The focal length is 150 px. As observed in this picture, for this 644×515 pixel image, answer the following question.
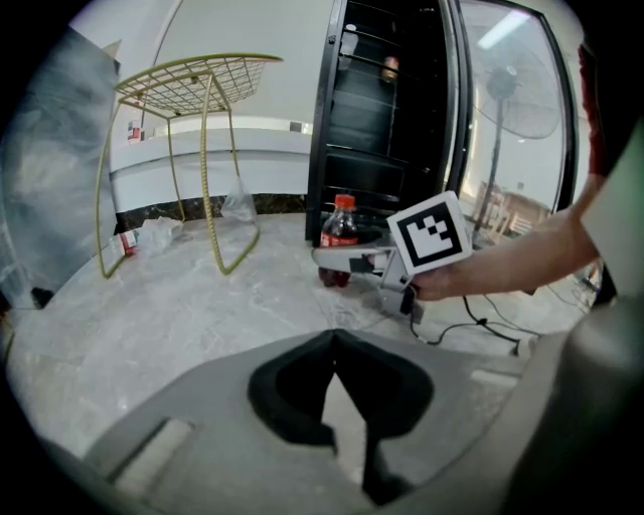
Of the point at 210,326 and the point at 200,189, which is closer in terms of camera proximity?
the point at 210,326

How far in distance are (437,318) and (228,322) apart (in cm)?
33.4

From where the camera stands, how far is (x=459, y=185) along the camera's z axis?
0.313 meters

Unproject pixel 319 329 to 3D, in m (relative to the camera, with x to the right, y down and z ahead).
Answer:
(-0.011, 0.104, 0.197)

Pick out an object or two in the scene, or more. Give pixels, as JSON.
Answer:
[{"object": "cable", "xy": [483, 328]}, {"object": "gold wire chair", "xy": [192, 86]}, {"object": "standing fan", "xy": [523, 102]}]

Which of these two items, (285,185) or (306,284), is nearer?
(306,284)

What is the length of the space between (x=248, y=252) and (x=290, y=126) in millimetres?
804

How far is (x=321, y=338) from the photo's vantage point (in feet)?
0.296

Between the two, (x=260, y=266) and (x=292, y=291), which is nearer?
(x=292, y=291)

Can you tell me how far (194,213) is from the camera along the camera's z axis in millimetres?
553

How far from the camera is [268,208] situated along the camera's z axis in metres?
0.700

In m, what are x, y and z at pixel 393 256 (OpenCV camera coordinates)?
(0.071, 0.003, 0.156)

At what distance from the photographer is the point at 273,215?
2.294ft

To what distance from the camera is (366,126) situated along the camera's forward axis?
0.518m

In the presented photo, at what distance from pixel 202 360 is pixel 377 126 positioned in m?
0.864

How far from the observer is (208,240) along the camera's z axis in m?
0.399

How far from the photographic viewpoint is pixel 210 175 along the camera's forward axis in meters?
0.523

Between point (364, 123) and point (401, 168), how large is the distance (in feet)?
0.871
